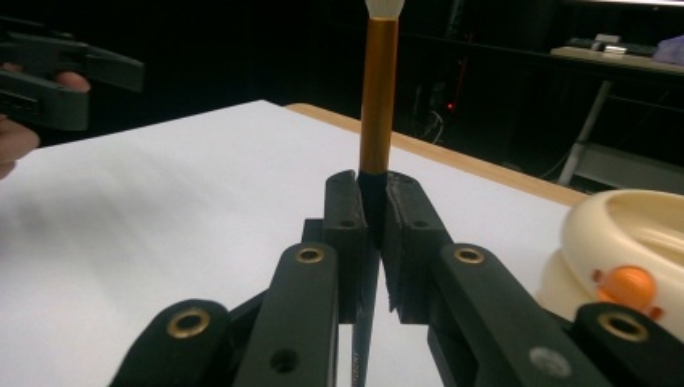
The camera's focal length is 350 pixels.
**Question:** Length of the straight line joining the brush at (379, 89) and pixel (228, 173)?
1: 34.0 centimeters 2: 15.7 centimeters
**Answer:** 1

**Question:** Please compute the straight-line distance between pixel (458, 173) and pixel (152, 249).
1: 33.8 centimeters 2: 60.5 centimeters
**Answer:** 1

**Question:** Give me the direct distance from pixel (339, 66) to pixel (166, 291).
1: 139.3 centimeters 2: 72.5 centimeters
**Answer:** 1

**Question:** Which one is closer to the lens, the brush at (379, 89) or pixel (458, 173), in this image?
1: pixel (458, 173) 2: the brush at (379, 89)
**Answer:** 2

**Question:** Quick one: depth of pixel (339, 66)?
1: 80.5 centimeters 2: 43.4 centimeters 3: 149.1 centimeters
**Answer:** 3

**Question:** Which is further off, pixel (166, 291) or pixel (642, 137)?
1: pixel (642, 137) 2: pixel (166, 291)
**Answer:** 1

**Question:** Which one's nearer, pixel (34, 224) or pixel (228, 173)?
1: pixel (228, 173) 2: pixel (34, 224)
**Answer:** 2

